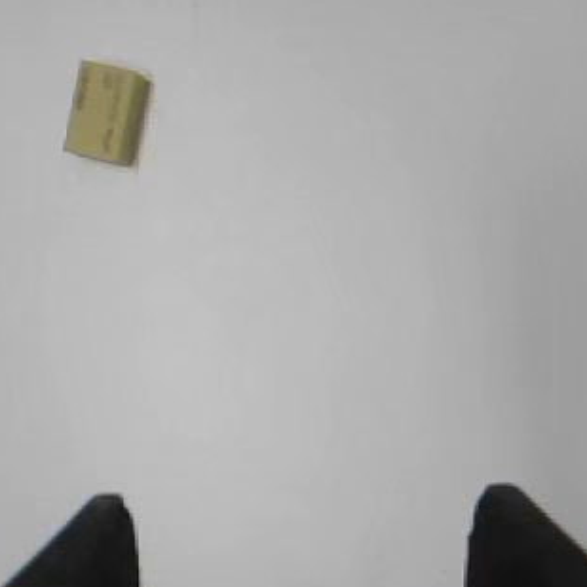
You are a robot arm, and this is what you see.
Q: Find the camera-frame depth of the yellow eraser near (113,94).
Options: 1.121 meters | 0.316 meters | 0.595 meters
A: 0.316 meters
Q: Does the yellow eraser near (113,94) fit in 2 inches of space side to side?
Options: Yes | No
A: Yes
